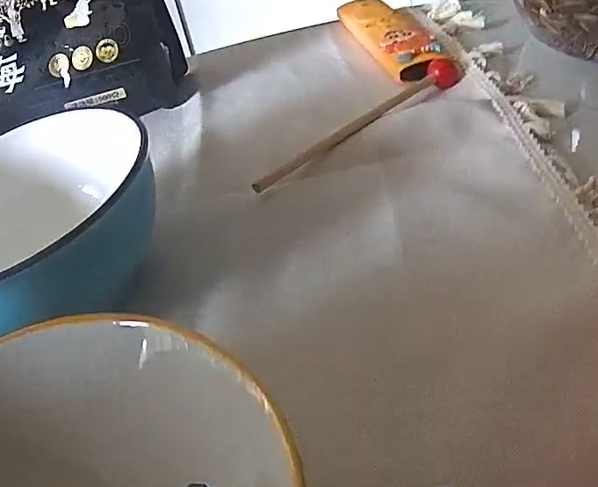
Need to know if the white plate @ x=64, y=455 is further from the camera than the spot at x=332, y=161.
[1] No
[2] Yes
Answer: 1
